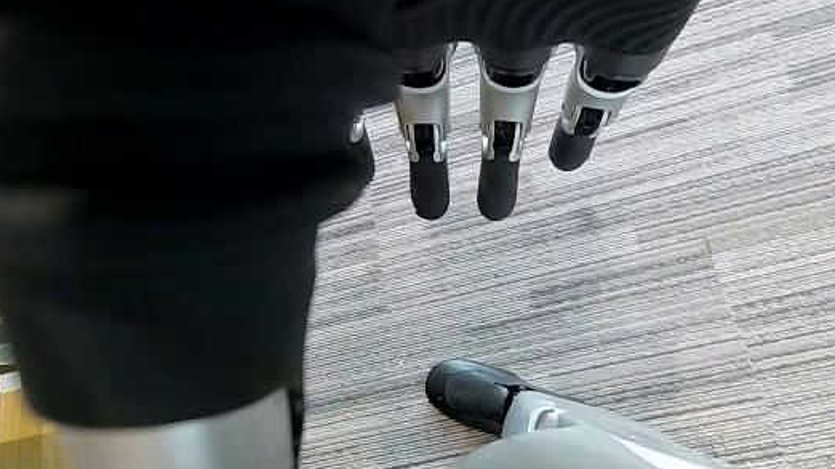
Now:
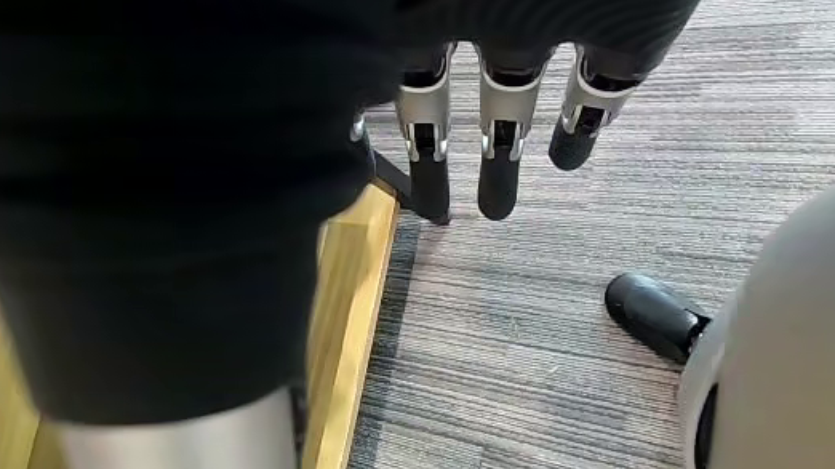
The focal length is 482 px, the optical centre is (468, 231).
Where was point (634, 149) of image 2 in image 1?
[413, 241]
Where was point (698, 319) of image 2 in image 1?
[508, 390]
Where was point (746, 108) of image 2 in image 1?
hidden
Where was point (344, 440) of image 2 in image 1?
out of view
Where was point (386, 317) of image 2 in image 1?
out of view
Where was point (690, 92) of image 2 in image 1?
hidden
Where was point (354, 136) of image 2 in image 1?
on the gripper
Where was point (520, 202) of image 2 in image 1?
[323, 323]
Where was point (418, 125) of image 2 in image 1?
on the gripper
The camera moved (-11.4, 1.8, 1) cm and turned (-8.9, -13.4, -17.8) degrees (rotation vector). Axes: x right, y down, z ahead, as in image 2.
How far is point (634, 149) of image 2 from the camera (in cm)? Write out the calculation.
Same point in image 1: (413, 241)
Lens distortion: small
Corrected for the turn = (413, 241) rotated by (8.9, 13.4, 17.8) degrees = (536, 167)
Disparity in x = 536 - 634 = -98 px
Pixels from centre = 536 - 468 = 68 px
Depth = (focal length * move right - pixels from centre * move ahead) / disparity = (482 * (-11.4) - 68 * 1) / (-98) = (-5494.8 - 68) / (-98) = -5562.8 / (-98) = 56.8 cm
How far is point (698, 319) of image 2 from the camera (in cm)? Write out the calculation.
Same point in image 1: (508, 390)
Lens distortion: small
Corrected for the turn = (508, 390) rotated by (8.9, 13.4, 17.8) degrees = (580, 337)
Disparity in x = 580 - 698 = -118 px
Pixels from centre = 580 - 468 = 112 px
Depth = (focal length * move right - pixels from centre * move ahead) / disparity = (482 * (-11.4) - 112 * 1) / (-118) = (-5494.8 - 112) / (-118) = -5606.8 / (-118) = 47.5 cm
